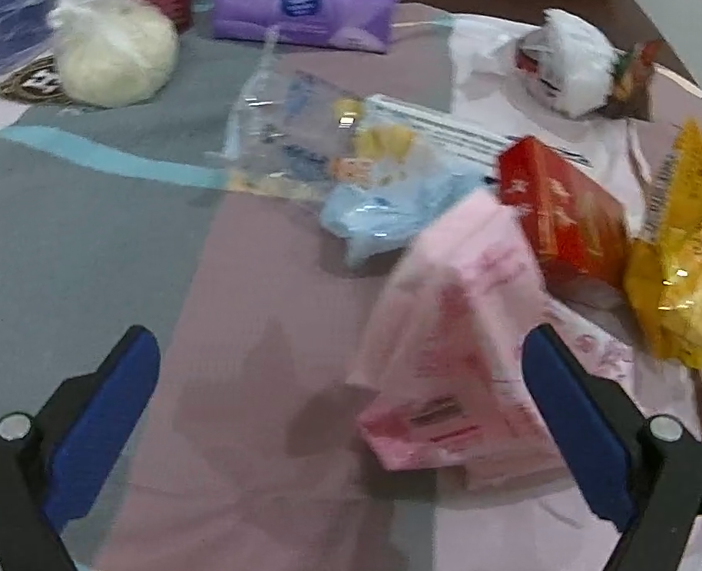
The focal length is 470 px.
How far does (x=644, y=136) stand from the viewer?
0.302 meters

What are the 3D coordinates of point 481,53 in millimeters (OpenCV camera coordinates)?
(105, -178, 328)

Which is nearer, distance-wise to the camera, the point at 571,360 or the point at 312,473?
the point at 571,360

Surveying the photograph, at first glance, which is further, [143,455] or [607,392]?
[143,455]

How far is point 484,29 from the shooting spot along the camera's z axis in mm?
345

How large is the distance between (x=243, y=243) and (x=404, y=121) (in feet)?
0.327

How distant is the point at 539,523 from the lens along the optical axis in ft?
0.528

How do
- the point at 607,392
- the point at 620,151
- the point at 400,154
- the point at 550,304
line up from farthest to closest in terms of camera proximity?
the point at 620,151 → the point at 400,154 → the point at 550,304 → the point at 607,392

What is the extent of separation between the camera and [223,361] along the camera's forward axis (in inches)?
7.31

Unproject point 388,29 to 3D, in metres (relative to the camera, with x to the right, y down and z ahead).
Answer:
(0.027, -0.178, 0.295)

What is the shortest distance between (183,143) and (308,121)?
2.91 inches

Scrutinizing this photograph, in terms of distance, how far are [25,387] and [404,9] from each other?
387mm

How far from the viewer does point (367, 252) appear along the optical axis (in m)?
0.206

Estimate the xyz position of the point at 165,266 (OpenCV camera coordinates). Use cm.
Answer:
(-8.5, -0.7, 20.5)

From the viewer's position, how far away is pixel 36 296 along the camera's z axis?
0.602 feet

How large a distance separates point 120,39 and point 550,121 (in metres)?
0.290

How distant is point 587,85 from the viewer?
0.267 m

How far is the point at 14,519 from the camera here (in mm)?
49

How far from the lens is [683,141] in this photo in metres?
0.135

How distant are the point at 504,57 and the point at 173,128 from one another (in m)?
0.234

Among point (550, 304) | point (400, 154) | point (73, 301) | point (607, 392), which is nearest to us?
point (607, 392)

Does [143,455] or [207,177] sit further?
[207,177]

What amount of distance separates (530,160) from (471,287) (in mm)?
80
